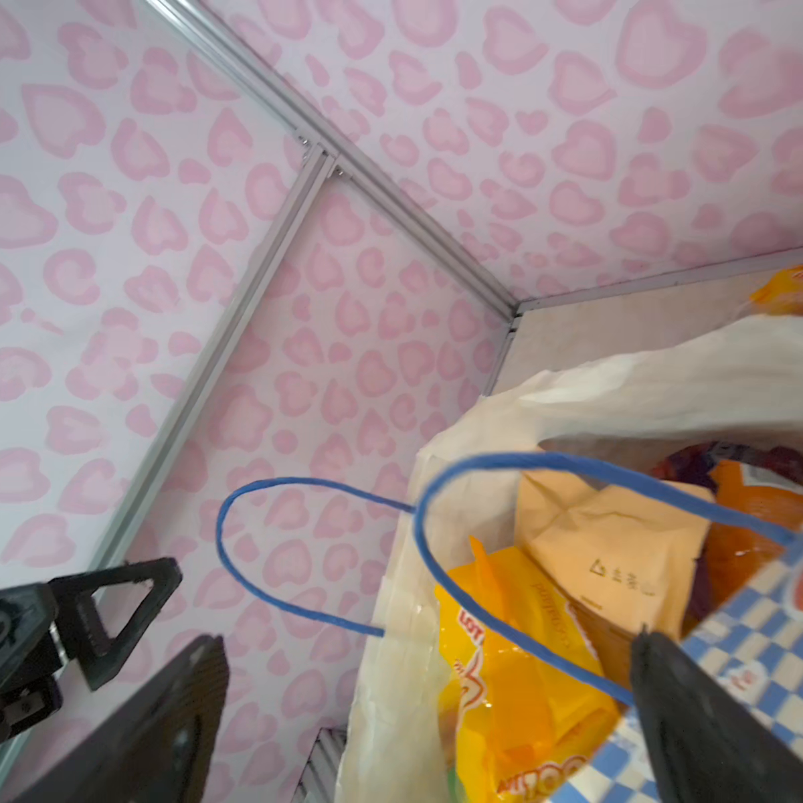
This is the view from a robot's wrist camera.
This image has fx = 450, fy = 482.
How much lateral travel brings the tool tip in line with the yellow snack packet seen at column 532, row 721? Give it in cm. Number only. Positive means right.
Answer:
+4.9
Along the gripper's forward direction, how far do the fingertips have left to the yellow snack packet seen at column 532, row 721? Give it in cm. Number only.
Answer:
5.4
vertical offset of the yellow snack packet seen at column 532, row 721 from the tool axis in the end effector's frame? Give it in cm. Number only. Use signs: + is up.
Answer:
-11.5
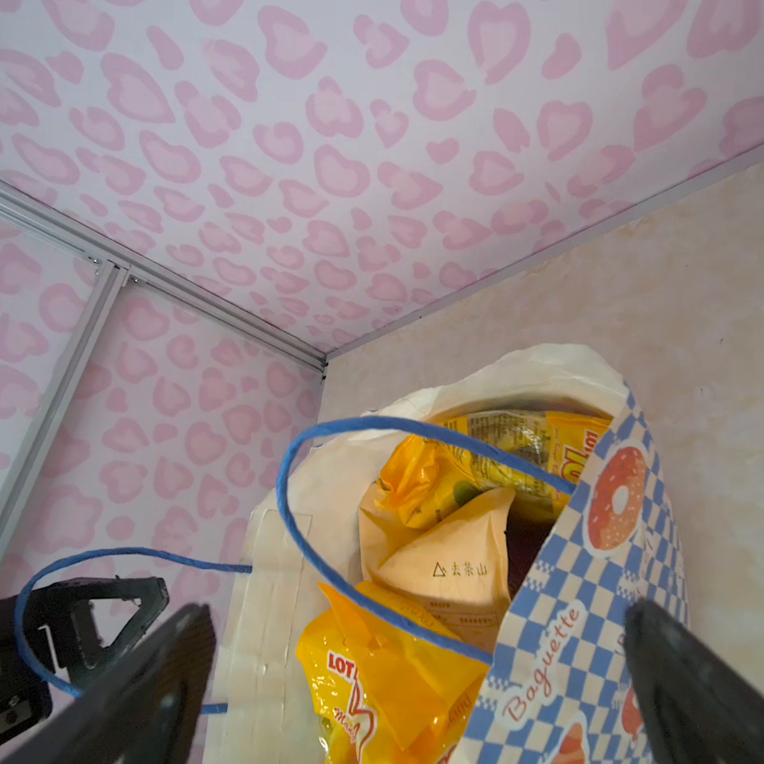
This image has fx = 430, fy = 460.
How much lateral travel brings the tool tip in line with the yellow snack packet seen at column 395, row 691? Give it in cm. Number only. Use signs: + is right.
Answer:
-0.9
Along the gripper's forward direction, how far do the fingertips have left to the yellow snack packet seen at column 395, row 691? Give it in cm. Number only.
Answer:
7.2
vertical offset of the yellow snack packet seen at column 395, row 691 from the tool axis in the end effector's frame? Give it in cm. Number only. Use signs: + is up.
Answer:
-14.9
